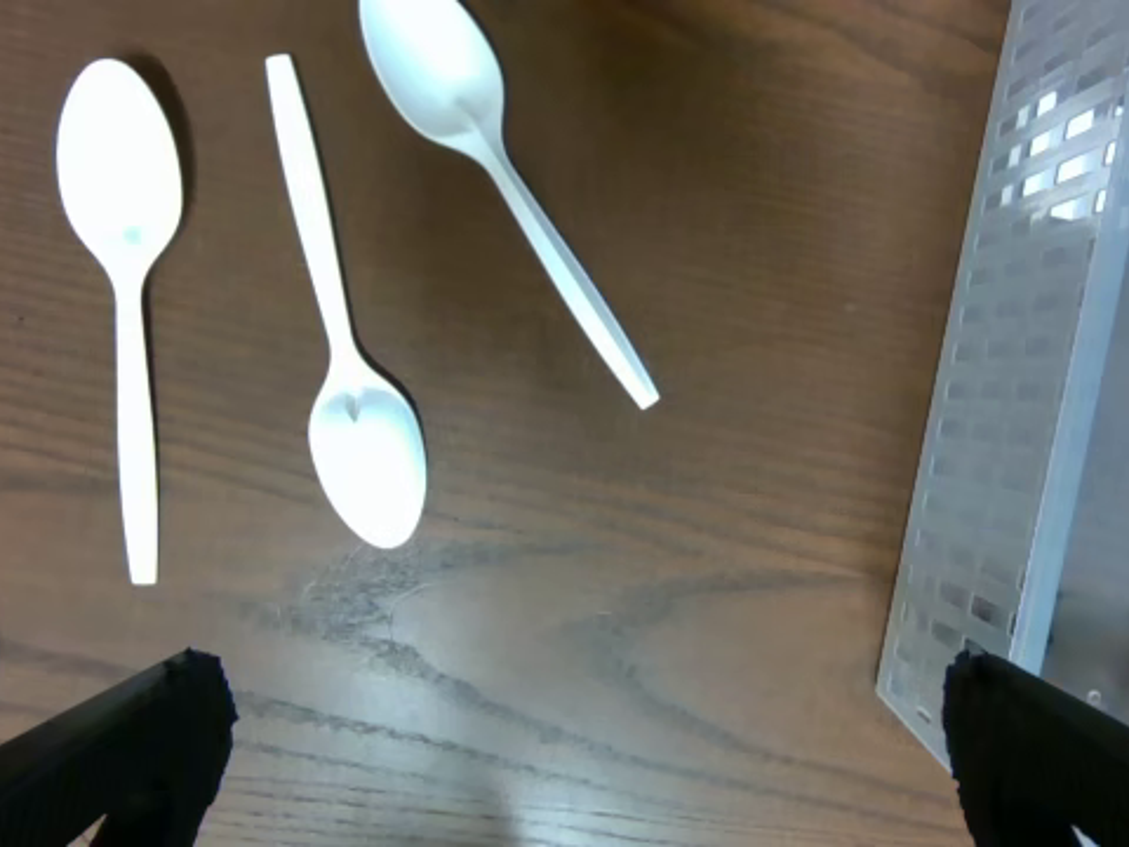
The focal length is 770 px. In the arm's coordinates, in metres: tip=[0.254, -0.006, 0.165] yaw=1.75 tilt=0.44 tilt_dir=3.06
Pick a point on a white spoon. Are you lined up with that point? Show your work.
White spoon: at (424, 38)
Going straight down, the gripper lands at: (517, 503)
Error right in the image ≈ -0.032 m
Error up in the image ≈ 0.156 m
Image right, in the arm's axes = (cos(yaw), sin(yaw)) = (cos(1.75), sin(1.75)) = (-0.178, 0.984)
Image up, in the arm's axes = (-sin(yaw), cos(yaw)) = (-0.984, -0.178)
Move = error right * image right + error up * image up = -0.032 * (-0.178, 0.984) + 0.156 * (-0.984, -0.178) = (-0.148, -0.059) m
New position = tip + move = (0.254, -0.006) + (-0.148, -0.059) = (0.106, -0.065) m
Distance to move = sqrt((-0.148)^2 + (-0.059)^2) = 0.159 m
Lined up (within 0.02 m)? 0.159 >= 0.02, so no
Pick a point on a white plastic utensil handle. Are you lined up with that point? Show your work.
White plastic utensil handle: at (137, 419)
Going straight down, the gripper lands at: (517, 503)
Error right in the image ≈ -0.127 m
Error up in the image ≈ 0.029 m
Image right, in the arm's axes = (cos(yaw), sin(yaw)) = (cos(1.75), sin(1.75)) = (-0.178, 0.984)
Image up, in the arm's axes = (-sin(yaw), cos(yaw)) = (-0.984, -0.178)
Move = error right * image right + error up * image up = -0.127 * (-0.178, 0.984) + 0.029 * (-0.984, -0.178) = (-0.006, -0.130) m
New position = tip + move = (0.254, -0.006) + (-0.006, -0.130) = (0.248, -0.136) m
Distance to move = sqrt((-0.006)^2 + (-0.130)^2) = 0.130 m
Lined up (within 0.02 m)? 0.130 >= 0.02, so no
